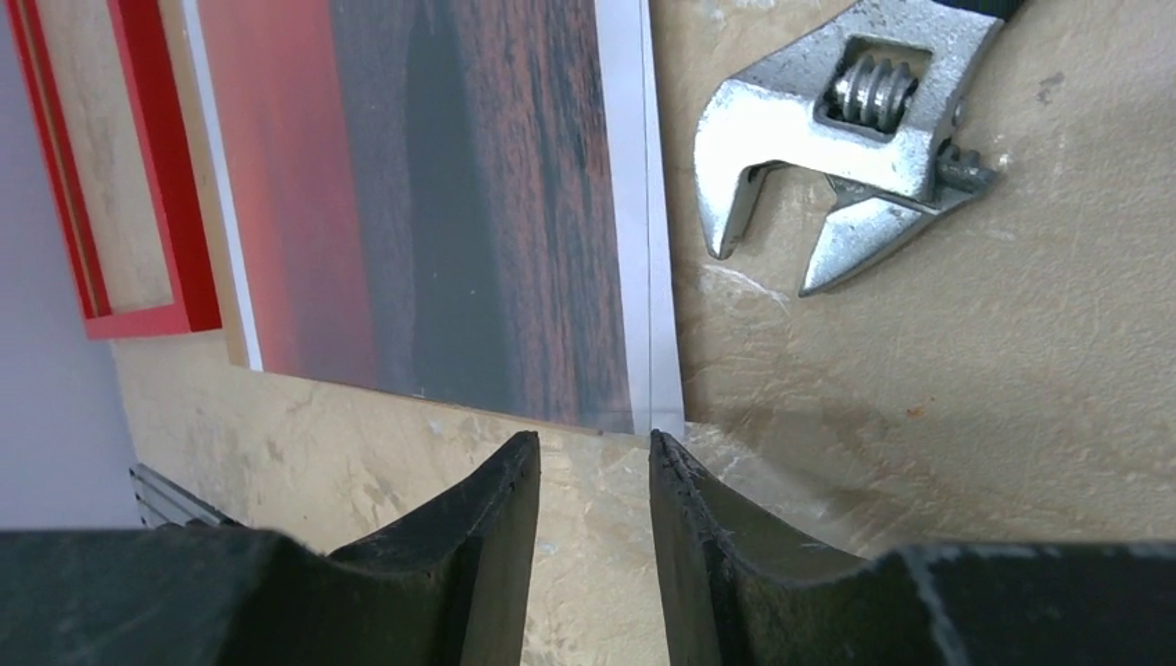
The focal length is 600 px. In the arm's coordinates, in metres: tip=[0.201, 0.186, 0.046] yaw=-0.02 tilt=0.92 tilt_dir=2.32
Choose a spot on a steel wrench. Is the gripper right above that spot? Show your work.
Steel wrench: at (832, 139)
Spot straight below the gripper: (655, 421)
Gap right in the image ≈ 0.049 m
Gap up in the image ≈ 0.071 m
Image right, in the arm's axes = (cos(yaw), sin(yaw)) = (cos(-0.02), sin(-0.02)) = (1.000, -0.020)
Image up, in the arm's axes = (-sin(yaw), cos(yaw)) = (0.020, 1.000)
Move = gap right × image right + gap up × image up = 0.049 × (1.000, -0.020) + 0.071 × (0.020, 1.000) = (0.050, 0.070) m
New position = tip + move = (0.201, 0.186) + (0.050, 0.070) = (0.251, 0.256) m
Distance to move = √(0.050² + 0.070²) = 0.086 m
Lined up (within 0.02 m)? 0.086 ≥ 0.02, so no
